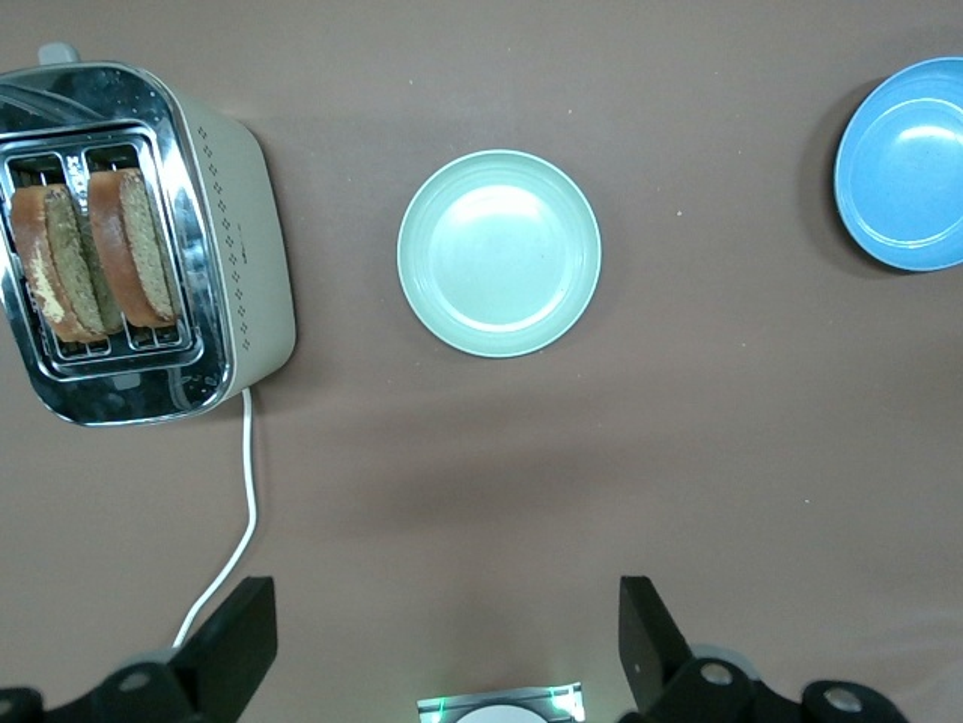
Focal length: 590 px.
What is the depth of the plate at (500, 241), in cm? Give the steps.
Actual span ≈ 19.9 cm
Edge pixels: (499, 149), (499, 356)
Span in the image = 356 - 149 = 207 px
Depth = focal length · actual span / span in the image = 590 · 19.9 / 207 = 56.7 cm
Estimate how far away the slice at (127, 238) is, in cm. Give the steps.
Actual span ≈ 10.4 cm
Edge pixels: (107, 172), (154, 327)
Span in the image = √((154 - 107)² + (327 - 172)²) = 162 px
Depth = focal length · actual span / span in the image = 590 · 10.4 / 162 = 37.9 cm
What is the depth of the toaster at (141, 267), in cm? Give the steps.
Actual span ≈ 24.5 cm
Edge pixels: (111, 63), (164, 419)
Span in the image = √((164 - 111)² + (419 - 63)²) = 360 px
Depth = focal length · actual span / span in the image = 590 · 24.5 / 360 = 40.2 cm
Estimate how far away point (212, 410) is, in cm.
61.4
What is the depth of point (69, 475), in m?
0.62
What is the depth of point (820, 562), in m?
0.67
